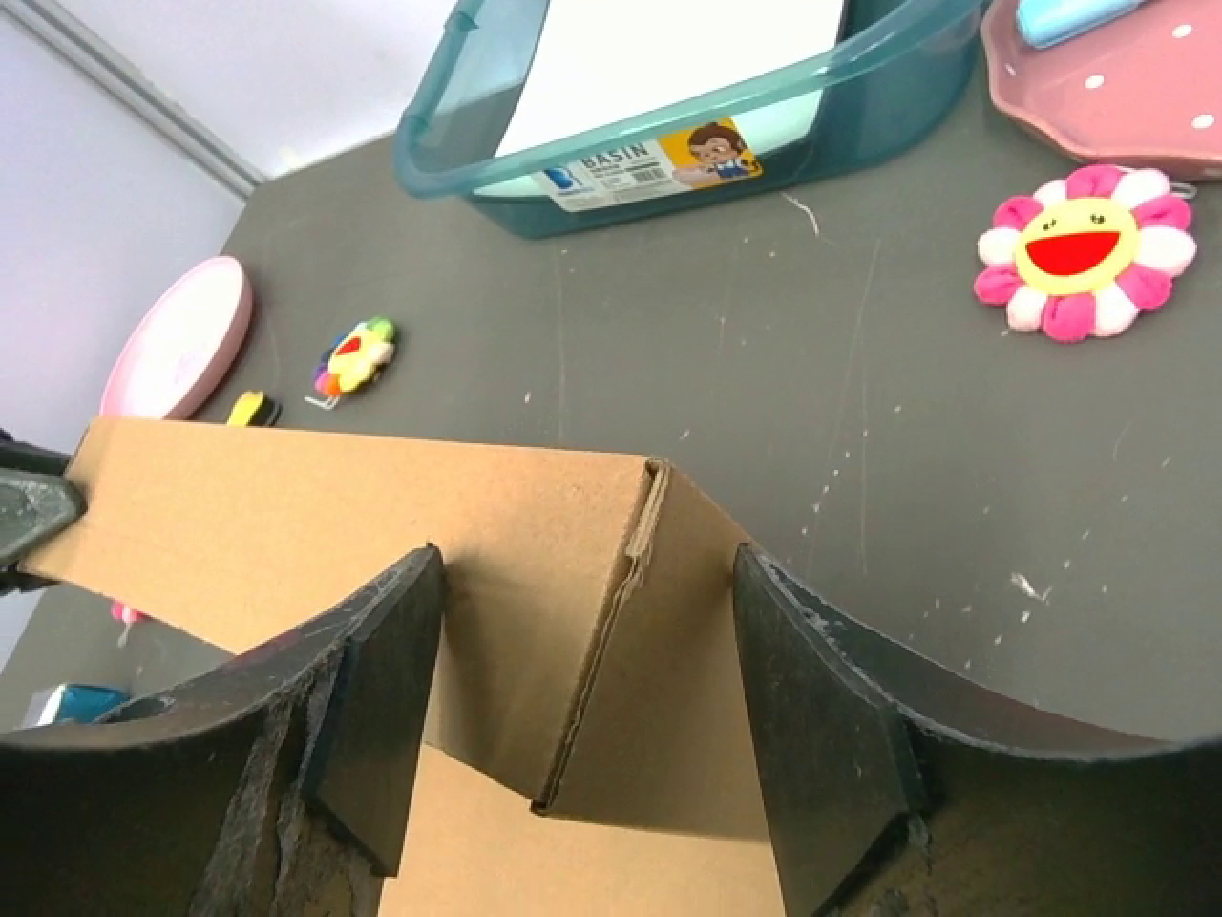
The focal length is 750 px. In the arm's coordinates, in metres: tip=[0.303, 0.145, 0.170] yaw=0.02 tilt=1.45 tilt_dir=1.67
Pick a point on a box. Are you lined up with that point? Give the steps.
Box: at (587, 686)
Spot straight below the gripper: (592, 566)
Offset right in the image ≈ 0.006 m
Offset up in the image ≈ -0.027 m
Image right, in the arm's axes = (cos(yaw), sin(yaw)) = (cos(0.02), sin(0.02)) = (1.000, 0.020)
Image up, in the arm's axes = (-sin(yaw), cos(yaw)) = (-0.020, 1.000)
Move = offset right * image right + offset up * image up = 0.006 * (1.000, 0.020) + (-0.027) * (-0.020, 1.000) = (0.007, -0.027) m
Goal = tip + move = (0.303, 0.145) + (0.007, -0.027) = (0.310, 0.118) m
Length of the move = sqrt(0.007^2 + (-0.027)^2) = 0.028 m
Lined up (within 0.02 m)? 0.028 >= 0.02, so no
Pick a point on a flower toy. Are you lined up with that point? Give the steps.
Flower toy: at (1083, 256)
Spot straight below the gripper: (592, 566)
Offset right in the image ≈ 0.125 m
Offset up in the image ≈ 0.151 m
Image right, in the arm's axes = (cos(yaw), sin(yaw)) = (cos(0.02), sin(0.02)) = (1.000, 0.020)
Image up, in the arm's axes = (-sin(yaw), cos(yaw)) = (-0.020, 1.000)
Move = offset right * image right + offset up * image up = 0.125 * (1.000, 0.020) + 0.151 * (-0.020, 1.000) = (0.122, 0.153) m
Goal = tip + move = (0.303, 0.145) + (0.122, 0.153) = (0.425, 0.298) m
Length of the move = sqrt(0.122^2 + 0.153^2) = 0.196 m
Lined up (within 0.02 m)? 0.196 >= 0.02, so no
